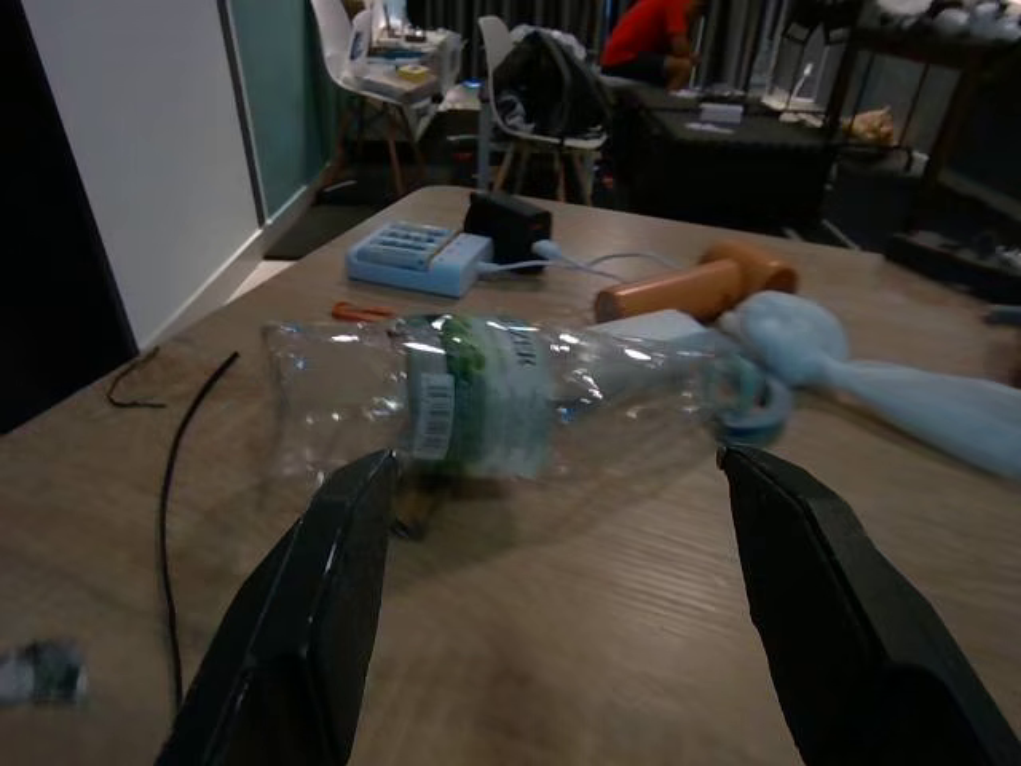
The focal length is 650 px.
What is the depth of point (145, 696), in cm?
17.4
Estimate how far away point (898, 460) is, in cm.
28.2
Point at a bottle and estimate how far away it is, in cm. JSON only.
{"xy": [495, 398], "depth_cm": 21.8}
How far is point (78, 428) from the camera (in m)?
0.28
